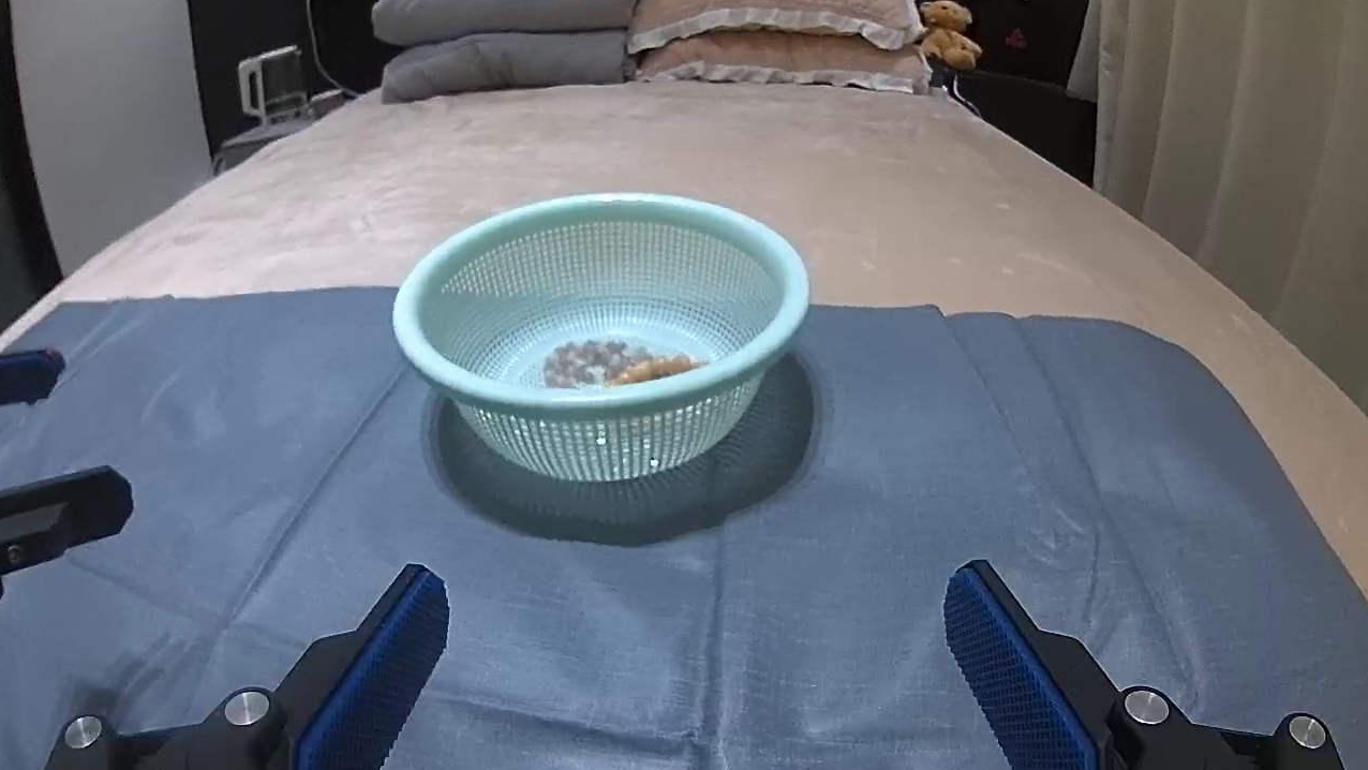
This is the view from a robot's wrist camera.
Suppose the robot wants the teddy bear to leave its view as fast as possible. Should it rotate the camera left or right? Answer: Left
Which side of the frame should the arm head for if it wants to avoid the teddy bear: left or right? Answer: Left
